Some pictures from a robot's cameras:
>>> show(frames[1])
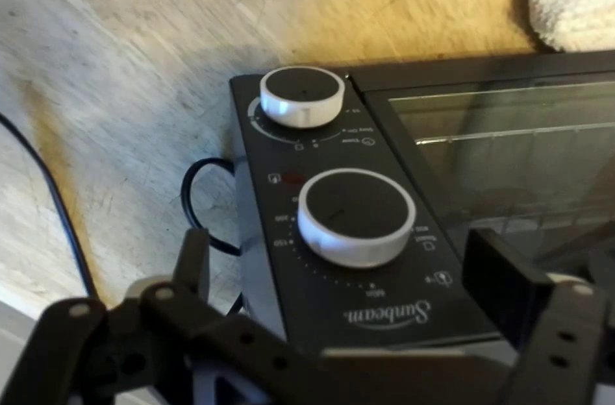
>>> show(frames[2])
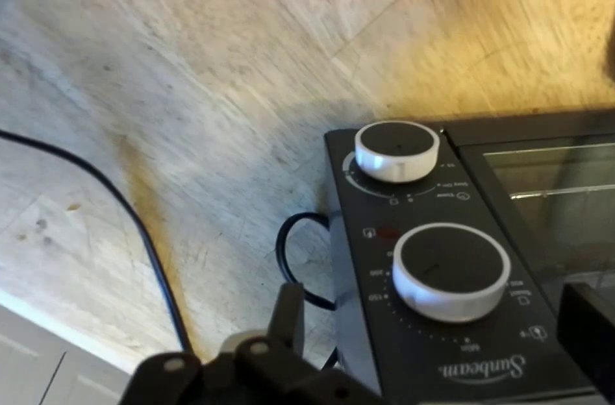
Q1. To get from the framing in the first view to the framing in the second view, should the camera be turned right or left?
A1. left

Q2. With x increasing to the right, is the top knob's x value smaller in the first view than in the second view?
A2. yes

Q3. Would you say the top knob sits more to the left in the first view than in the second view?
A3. yes

